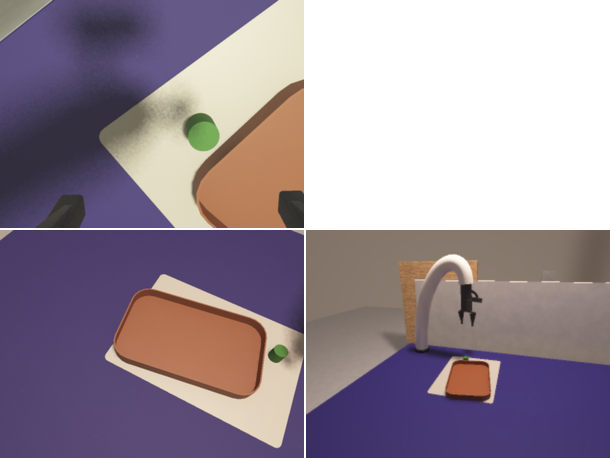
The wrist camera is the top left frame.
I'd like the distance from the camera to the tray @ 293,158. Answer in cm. 32
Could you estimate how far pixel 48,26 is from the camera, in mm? 296
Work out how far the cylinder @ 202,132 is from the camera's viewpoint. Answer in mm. 291
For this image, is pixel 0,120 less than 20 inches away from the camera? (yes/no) Yes
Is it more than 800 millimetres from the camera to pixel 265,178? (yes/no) No
